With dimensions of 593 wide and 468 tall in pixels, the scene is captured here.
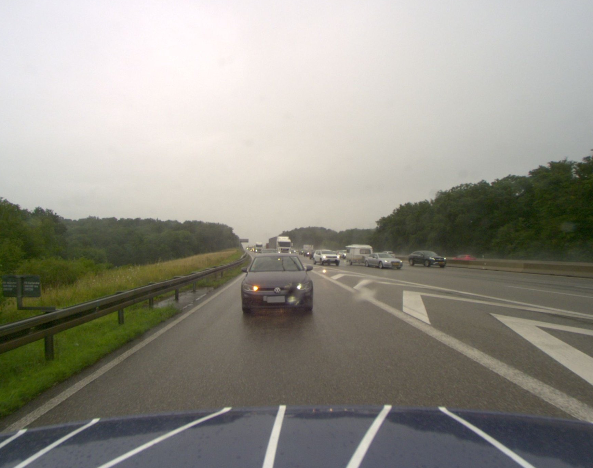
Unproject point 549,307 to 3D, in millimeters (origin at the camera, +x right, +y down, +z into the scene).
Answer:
(7128, 2097, 9038)

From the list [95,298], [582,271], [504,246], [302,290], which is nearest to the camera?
[302,290]

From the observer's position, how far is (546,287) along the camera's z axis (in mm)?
14624

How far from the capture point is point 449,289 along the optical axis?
1241cm

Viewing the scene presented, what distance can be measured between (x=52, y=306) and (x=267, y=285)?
6.99 m

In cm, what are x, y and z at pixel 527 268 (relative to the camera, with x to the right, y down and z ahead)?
(1861, 288, 2590)

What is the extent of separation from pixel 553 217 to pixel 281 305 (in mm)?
83249

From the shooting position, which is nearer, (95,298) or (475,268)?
(95,298)

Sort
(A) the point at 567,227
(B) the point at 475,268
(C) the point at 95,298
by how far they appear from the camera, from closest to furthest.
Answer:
(C) the point at 95,298 < (B) the point at 475,268 < (A) the point at 567,227

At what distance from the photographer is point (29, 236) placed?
1932 inches

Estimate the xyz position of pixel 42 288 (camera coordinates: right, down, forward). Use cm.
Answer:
(-1565, 337, 1829)

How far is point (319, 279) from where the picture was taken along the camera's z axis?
16798 millimetres

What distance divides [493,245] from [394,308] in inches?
3286

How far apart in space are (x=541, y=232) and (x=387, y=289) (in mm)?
77595

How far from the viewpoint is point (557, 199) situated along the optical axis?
6886cm

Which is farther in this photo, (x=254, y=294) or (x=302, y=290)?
(x=302, y=290)

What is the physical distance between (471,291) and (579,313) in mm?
4206

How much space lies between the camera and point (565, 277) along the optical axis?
2232 cm

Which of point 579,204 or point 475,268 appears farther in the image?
point 579,204

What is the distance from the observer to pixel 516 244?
71588 millimetres

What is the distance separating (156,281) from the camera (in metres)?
15.8

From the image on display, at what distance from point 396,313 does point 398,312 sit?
0.19 metres

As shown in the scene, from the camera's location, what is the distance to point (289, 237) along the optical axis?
60794 mm
